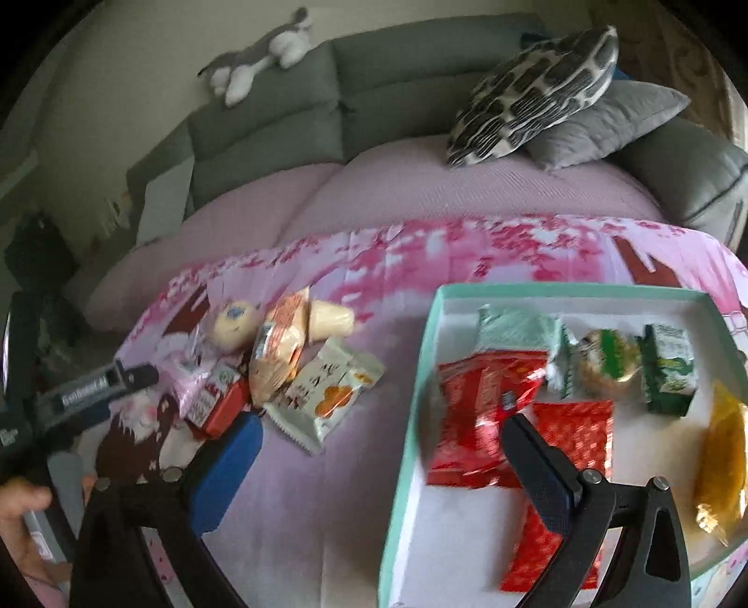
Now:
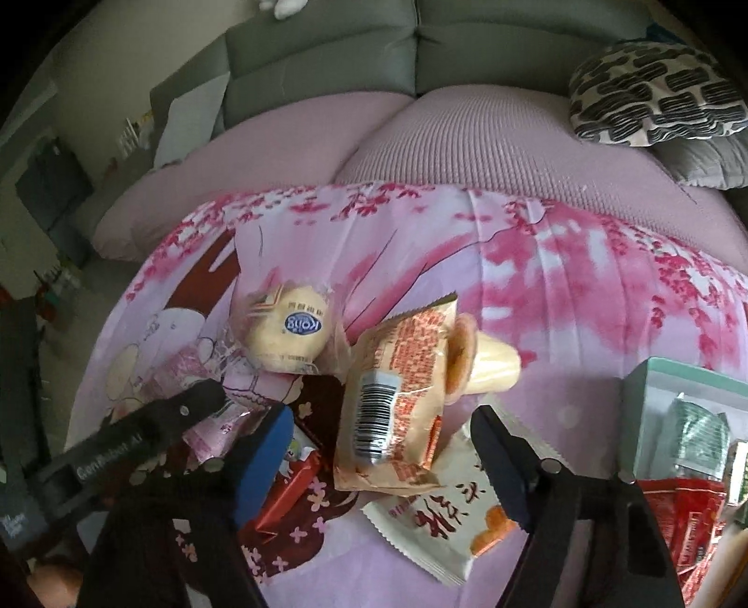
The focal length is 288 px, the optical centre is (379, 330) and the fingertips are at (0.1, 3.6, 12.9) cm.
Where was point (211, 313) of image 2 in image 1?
[192, 331]
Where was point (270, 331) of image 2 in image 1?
[220, 321]
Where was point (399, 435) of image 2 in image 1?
[271, 347]
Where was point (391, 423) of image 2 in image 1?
[266, 342]
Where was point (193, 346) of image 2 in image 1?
[182, 350]
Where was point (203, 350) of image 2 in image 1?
[188, 350]
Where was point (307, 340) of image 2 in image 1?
[239, 321]
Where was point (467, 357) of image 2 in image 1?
[312, 312]
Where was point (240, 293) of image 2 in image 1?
[209, 317]
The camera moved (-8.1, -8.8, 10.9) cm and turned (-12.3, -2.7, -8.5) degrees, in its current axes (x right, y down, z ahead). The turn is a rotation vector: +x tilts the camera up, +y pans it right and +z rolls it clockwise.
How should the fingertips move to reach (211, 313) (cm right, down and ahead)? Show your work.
In image 1: (192, 331)
Lens distortion: noticeable, but triangulation still works here
Corrected for the turn = (192, 331) rotated by (12.3, 2.7, 8.5) degrees = (212, 242)
Disparity in y = 242 - 313 = -71 px
Pixels from centre = 242 - 330 = -88 px
Depth = (focal length * move down - pixels from centre * move ahead) / disparity = (288 * (-8.8) - (-88) * 10.9) / (-71) = (-2534.4 - (-959.2)) / (-71) = -1575.2 / (-71) = 22.2 cm
Right of the camera ≈ -14.8 cm
Down from the camera ≈ -1.5 cm
Offset = (right, down, depth) - fingertips = (-14.8, -1.5, 22.2) - (0.1, 3.6, 12.9) = (-14.9, -5.1, 9.3) cm
Between the fingers? no
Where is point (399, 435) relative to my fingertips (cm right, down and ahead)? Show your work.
In image 1: (271, 347)
Lens distortion: small
Corrected for the turn = (271, 347) rotated by (12.3, 2.7, 8.5) degrees = (288, 270)
Disparity in y = 270 - 435 = -165 px
Pixels from centre = 270 - 330 = -60 px
Depth = (focal length * move down - pixels from centre * move ahead) / disparity = (288 * (-8.8) - (-60) * 10.9) / (-165) = (-2534.4 - (-654)) / (-165) = -1880.4 / (-165) = 11.4 cm
Right of the camera ≈ 0.8 cm
Down from the camera ≈ 4.4 cm
Offset = (right, down, depth) - fingertips = (0.8, 4.4, 11.4) - (0.1, 3.6, 12.9) = (0.7, 0.8, -1.5) cm
Between the fingers? yes
